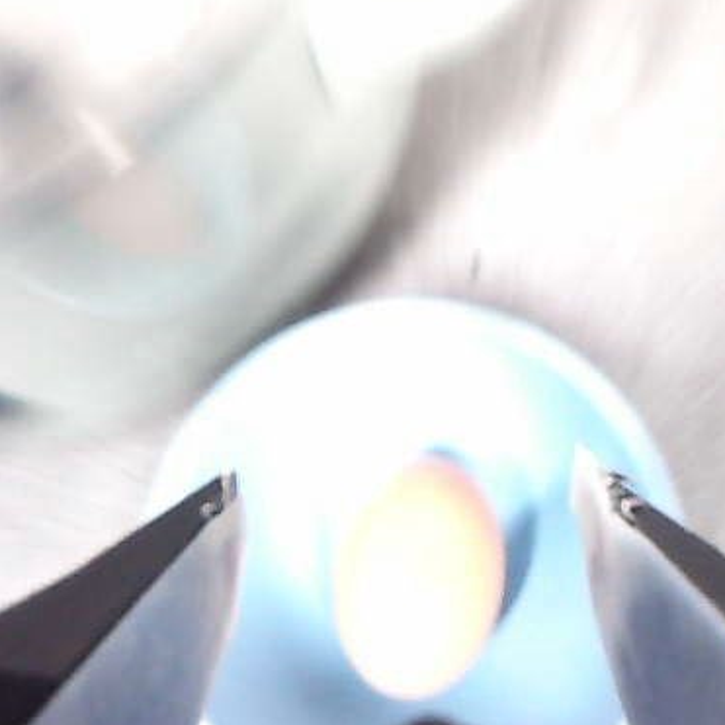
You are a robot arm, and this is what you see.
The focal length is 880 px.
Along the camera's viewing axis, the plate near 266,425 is 22.0 cm out.
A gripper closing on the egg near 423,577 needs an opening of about 4.3 cm.
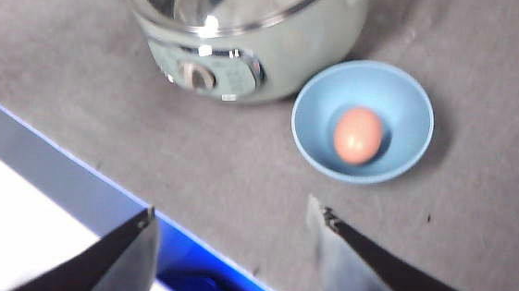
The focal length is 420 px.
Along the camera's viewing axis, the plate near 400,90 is 38.9 cm out.
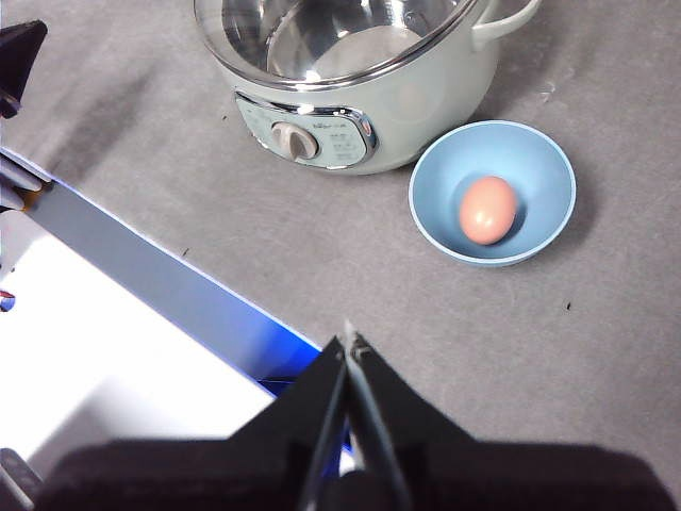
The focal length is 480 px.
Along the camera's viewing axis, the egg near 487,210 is 37.4 cm out.
